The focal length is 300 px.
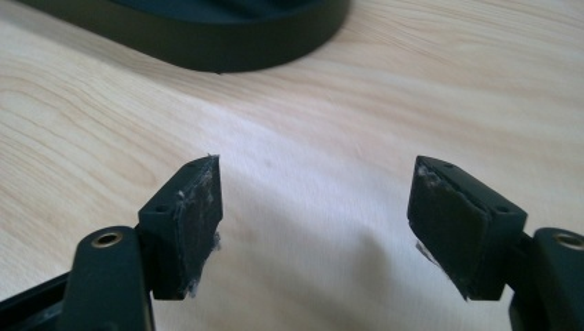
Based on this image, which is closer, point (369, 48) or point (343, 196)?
point (343, 196)

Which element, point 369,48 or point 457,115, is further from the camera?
point 369,48

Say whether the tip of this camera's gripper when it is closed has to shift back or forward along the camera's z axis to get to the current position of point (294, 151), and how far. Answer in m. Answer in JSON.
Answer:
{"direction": "forward", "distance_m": 0.025}

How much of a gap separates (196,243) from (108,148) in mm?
87

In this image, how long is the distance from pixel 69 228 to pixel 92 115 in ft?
0.187

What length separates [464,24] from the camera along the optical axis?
0.186 m

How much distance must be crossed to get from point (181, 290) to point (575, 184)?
16.7cm

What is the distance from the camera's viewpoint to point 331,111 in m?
0.149

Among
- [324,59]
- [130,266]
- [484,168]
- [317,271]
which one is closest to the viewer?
[130,266]

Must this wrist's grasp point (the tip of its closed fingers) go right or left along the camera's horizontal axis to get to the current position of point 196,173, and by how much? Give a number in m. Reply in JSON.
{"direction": "left", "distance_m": 0.036}

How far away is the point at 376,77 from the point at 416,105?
0.085ft

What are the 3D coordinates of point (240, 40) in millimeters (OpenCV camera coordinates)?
(-24, -59, 140)

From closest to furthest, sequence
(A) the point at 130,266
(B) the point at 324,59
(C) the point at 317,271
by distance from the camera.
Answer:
(A) the point at 130,266 → (C) the point at 317,271 → (B) the point at 324,59

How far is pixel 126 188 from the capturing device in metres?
0.126

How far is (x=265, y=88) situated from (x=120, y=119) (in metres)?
0.072

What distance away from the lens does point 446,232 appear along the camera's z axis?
0.081 m

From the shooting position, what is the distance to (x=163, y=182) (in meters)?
0.128

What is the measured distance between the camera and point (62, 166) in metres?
0.130

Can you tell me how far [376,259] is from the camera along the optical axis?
0.376 ft

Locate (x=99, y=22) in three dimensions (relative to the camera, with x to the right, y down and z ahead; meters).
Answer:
(-0.104, -0.078, 0.161)

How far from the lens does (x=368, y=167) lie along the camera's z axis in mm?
134

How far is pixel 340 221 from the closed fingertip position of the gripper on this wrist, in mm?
20

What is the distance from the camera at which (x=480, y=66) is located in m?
0.168

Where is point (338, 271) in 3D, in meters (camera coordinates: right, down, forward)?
(0.018, 0.039, 0.112)

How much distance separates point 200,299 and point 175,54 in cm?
11.9

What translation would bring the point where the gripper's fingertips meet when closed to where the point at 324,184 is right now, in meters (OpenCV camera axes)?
(0.006, -0.001, 0.017)

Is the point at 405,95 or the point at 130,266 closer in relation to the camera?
the point at 130,266
